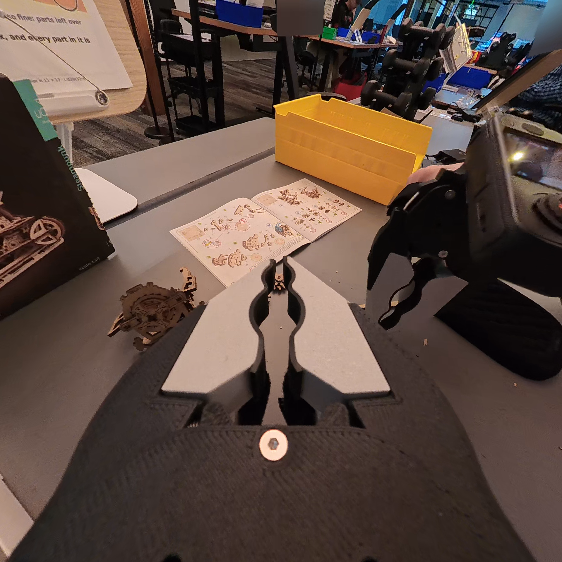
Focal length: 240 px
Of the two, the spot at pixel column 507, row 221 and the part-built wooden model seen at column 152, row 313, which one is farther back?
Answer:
part-built wooden model seen at column 152, row 313
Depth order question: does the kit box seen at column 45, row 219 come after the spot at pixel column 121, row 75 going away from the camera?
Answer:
No
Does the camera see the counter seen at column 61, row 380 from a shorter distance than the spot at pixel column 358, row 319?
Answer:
No
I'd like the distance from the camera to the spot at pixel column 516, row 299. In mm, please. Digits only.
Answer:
310
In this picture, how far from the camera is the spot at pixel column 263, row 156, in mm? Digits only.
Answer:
544
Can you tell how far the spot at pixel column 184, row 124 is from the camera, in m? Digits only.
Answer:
2.149
